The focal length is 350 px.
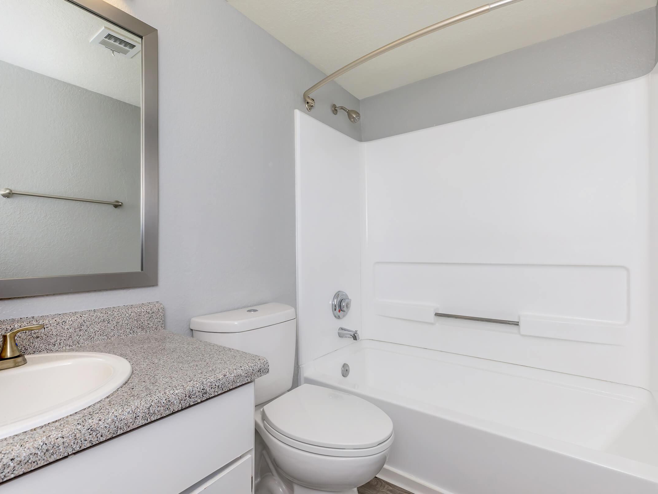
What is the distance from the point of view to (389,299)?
91.0 inches

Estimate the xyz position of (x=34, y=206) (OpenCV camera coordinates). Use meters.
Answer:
(-0.84, -0.12, 0.97)

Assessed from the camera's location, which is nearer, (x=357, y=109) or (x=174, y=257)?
(x=174, y=257)

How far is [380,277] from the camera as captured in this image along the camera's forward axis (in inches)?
92.8

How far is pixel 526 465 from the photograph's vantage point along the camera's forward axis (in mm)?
1254

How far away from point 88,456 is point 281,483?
41.5 inches

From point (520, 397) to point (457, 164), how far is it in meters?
1.29

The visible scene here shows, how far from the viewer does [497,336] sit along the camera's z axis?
6.33 feet

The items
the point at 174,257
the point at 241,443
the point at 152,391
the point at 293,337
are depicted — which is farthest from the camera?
the point at 293,337

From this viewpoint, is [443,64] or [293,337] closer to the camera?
[293,337]

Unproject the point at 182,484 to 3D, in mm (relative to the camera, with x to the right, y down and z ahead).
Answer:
(-302, 488, 707)

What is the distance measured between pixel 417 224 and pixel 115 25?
1764 mm

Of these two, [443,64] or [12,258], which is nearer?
[12,258]

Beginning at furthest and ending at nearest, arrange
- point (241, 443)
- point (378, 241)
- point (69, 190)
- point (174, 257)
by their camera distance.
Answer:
point (378, 241) > point (174, 257) > point (69, 190) > point (241, 443)

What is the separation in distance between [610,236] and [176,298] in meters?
1.96

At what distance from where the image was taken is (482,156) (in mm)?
1989

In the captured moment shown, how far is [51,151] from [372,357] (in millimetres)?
1942

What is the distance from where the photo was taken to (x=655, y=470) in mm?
1087

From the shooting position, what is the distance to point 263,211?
1.71m

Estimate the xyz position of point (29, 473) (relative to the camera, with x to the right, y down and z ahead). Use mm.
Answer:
(-444, 335, 502)

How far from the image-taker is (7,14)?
94 centimetres

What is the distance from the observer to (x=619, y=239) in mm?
1657

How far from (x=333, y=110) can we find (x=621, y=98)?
4.75ft
